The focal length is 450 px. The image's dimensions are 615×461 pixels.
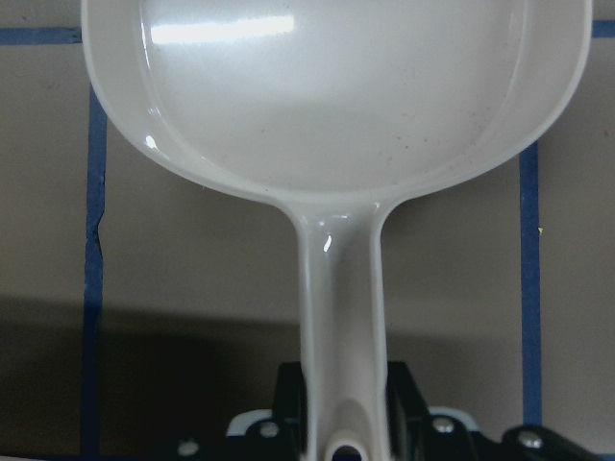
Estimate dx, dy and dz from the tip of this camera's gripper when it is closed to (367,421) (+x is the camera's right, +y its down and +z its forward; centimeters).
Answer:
(0.7, 0.4, -1.5)

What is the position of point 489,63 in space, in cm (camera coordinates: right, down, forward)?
(9.0, -8.3, 22.2)

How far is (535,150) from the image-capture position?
24.0 centimetres

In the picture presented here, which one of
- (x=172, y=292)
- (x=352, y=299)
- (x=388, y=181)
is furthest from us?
(x=172, y=292)

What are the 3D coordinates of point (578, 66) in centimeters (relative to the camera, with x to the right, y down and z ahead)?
(11.7, -7.1, 19.3)

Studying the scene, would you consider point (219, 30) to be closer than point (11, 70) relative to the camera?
Yes

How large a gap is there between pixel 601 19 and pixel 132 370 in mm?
319

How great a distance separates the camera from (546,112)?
7.76 inches

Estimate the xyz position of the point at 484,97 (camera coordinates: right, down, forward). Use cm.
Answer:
(8.7, -6.6, 22.2)

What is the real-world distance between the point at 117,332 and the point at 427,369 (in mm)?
168

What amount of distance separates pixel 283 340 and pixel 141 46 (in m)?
0.17

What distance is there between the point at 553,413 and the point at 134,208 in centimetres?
25.0

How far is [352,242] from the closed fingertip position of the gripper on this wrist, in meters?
0.05

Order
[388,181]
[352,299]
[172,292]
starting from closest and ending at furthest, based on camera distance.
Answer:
[352,299] < [388,181] < [172,292]

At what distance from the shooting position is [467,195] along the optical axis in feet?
0.79

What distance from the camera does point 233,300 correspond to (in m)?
0.24

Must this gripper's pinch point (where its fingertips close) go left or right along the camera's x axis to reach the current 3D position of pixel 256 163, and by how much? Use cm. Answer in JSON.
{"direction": "left", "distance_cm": 3.9}

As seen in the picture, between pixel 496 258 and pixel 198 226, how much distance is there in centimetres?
16.1

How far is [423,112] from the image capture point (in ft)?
0.73

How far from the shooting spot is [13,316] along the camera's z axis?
24.7cm

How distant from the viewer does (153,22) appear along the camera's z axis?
9.04 inches

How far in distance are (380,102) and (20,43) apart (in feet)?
0.68

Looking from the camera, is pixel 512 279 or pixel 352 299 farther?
pixel 512 279

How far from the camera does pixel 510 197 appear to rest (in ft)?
0.78

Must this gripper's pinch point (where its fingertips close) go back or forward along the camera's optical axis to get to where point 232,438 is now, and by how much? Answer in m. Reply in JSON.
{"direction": "back", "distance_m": 0.048}

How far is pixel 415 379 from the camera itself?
0.24 meters

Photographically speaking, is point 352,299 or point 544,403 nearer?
point 352,299
